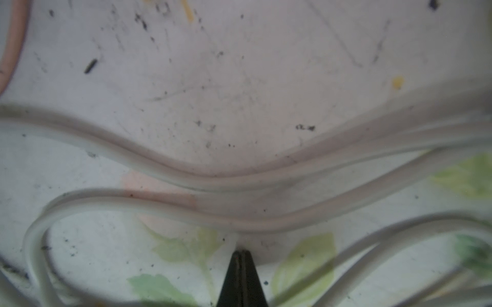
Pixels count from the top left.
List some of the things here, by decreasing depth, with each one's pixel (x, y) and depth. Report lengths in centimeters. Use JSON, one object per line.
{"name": "white cable", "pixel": [375, 258], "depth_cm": 9.2}
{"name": "white cable", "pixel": [384, 150], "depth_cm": 7.5}

